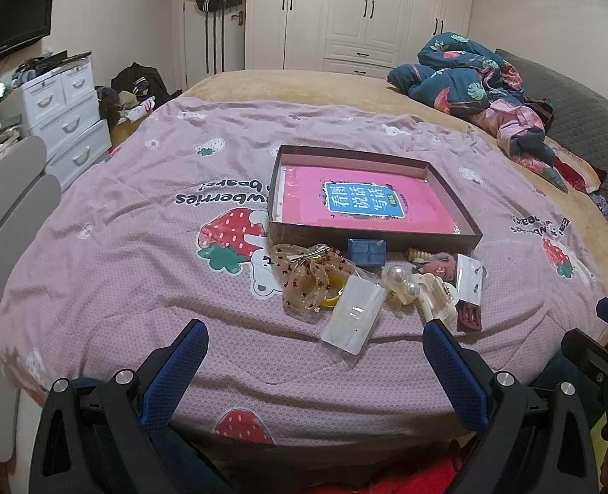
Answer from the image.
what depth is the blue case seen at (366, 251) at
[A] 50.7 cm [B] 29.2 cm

B

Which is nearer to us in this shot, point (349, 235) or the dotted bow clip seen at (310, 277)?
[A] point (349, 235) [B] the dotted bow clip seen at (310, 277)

B

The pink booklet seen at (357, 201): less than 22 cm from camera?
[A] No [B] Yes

A

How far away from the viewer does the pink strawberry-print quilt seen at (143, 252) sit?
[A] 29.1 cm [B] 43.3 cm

A

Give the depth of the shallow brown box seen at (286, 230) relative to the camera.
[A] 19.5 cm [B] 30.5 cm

B

